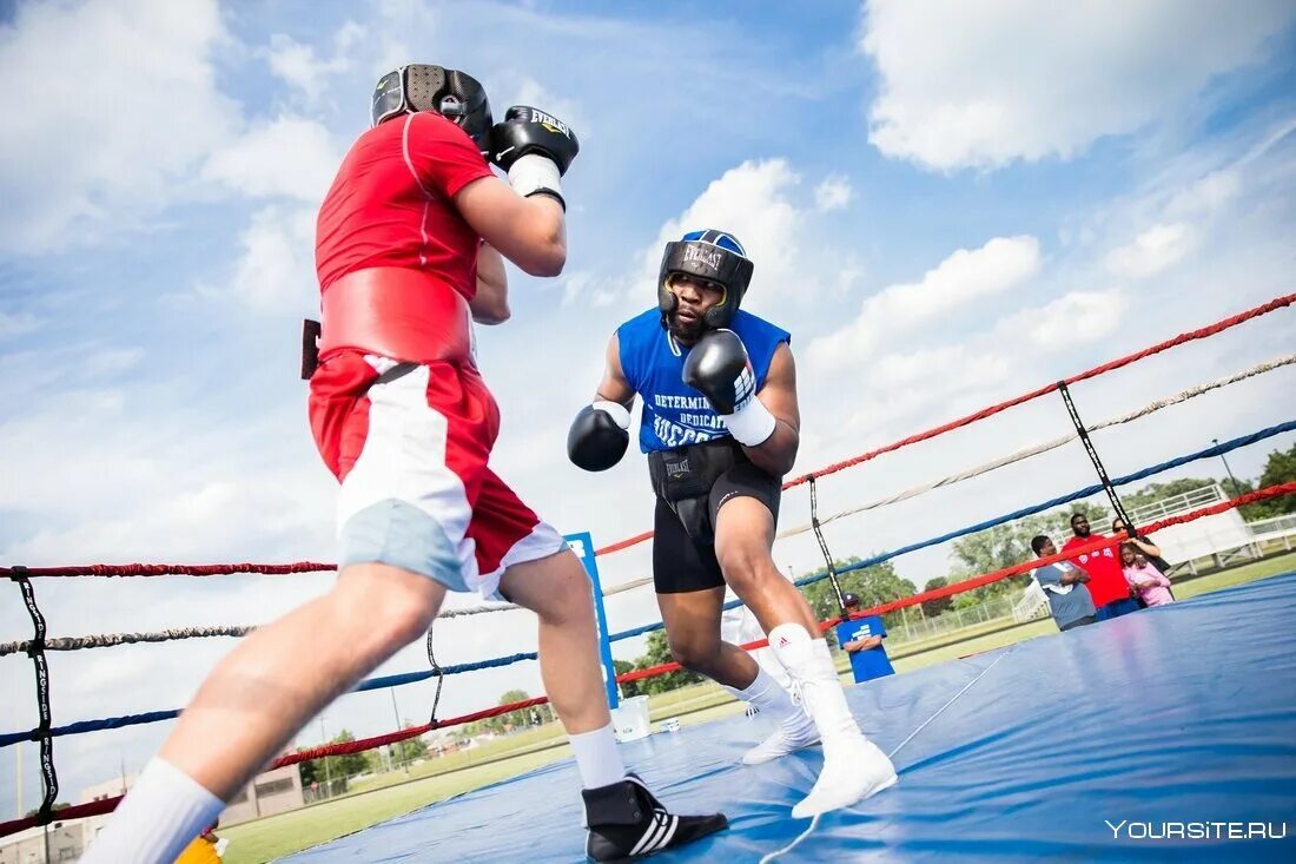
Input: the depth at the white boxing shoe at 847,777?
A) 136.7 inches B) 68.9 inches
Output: B) 68.9 inches
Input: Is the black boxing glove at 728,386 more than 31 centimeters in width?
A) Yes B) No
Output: B) No
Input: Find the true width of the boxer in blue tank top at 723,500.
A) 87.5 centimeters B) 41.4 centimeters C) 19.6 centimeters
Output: B) 41.4 centimeters
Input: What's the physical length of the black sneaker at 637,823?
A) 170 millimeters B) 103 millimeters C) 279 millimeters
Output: C) 279 millimeters
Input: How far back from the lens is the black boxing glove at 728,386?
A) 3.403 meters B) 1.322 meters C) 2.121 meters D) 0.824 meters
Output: C) 2.121 meters
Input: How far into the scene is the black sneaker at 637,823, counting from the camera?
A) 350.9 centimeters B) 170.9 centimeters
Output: B) 170.9 centimeters
